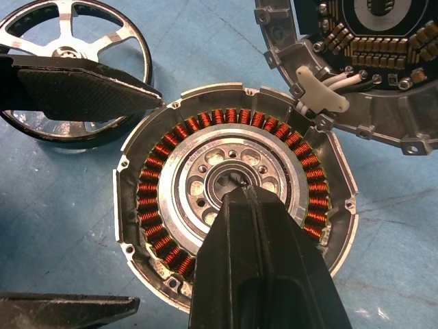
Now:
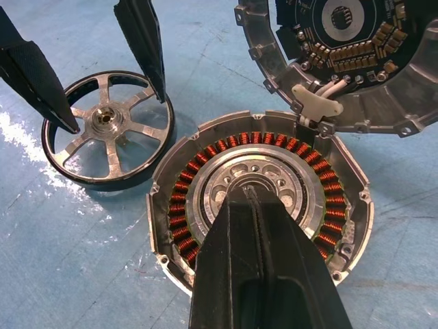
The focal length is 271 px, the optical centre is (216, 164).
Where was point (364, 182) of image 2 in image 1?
[352, 190]
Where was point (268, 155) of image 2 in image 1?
[256, 141]
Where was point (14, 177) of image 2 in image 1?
out of view
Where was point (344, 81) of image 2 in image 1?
[359, 76]
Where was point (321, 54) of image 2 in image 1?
[342, 38]
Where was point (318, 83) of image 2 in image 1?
[328, 71]
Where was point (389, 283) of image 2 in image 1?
[350, 282]
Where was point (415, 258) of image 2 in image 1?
[378, 261]
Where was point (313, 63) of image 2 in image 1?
[329, 46]
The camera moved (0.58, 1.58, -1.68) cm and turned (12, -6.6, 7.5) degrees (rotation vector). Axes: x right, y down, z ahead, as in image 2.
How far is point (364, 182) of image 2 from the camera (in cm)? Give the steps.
Same point in image 1: (352, 190)
Lens distortion: small
Corrected for the turn = (352, 190) rotated by (-12, 6.6, -7.5) degrees = (406, 231)
Disparity in y = 231 - 182 = 49 px
Pixels from centre = 231 - 164 = 67 px
Depth = (focal length · move down - pixels from centre · move ahead) / disparity = (271 · 1.58 - 67 · (-1.68)) / 49 = (428.18 - (-112.56)) / 49 = 540.74 / 49 = 11.0 cm
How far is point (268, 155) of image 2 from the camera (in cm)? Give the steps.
Same point in image 1: (256, 141)
Lens distortion: small
Corrected for the turn = (256, 141) rotated by (-12, 6.6, -7.5) degrees = (289, 191)
Disparity in y = 191 - 155 = 36 px
Pixels from centre = 191 - 164 = 27 px
Depth = (focal length · move down - pixels from centre · move ahead) / disparity = (271 · 1.58 - 27 · (-1.68)) / 36 = (428.18 - (-45.36)) / 36 = 473.54 / 36 = 13.2 cm
